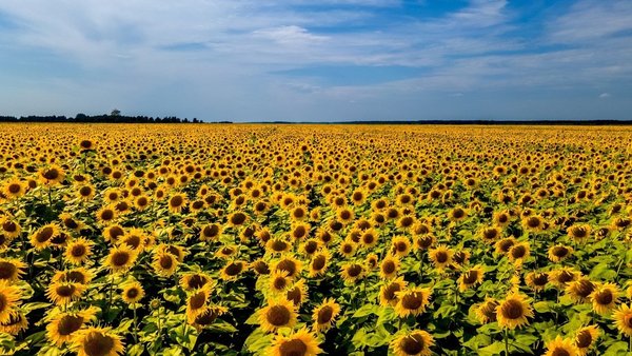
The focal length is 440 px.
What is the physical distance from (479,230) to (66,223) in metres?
6.53

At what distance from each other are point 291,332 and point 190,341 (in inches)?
36.2

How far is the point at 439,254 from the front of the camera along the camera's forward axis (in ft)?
17.9

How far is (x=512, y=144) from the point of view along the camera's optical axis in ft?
97.8

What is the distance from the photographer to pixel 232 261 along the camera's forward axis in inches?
221

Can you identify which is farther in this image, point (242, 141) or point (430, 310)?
point (242, 141)

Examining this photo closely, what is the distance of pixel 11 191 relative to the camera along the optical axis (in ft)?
26.3

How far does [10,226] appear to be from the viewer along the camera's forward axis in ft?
19.2

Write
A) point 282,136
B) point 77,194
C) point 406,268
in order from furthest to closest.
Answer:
point 282,136, point 77,194, point 406,268

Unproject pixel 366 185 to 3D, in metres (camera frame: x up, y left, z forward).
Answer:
(-0.19, -1.20, 10.56)

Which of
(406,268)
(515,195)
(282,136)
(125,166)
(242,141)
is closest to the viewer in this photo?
(406,268)

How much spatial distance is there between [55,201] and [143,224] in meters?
2.20

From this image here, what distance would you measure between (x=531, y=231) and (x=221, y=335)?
474 cm

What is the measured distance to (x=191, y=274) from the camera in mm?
5039

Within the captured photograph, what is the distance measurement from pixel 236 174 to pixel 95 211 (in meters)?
4.65

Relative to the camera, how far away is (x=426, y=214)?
29.2ft

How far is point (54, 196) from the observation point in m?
9.59

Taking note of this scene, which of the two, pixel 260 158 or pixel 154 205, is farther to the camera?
pixel 260 158

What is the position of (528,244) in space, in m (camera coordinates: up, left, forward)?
(-0.85, -2.70, 5.60)

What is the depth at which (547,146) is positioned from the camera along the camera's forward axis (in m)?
28.3

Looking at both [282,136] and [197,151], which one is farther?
[282,136]

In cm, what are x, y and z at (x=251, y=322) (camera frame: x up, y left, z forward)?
(-148, 66, 450)

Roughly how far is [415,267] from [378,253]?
1.11 meters
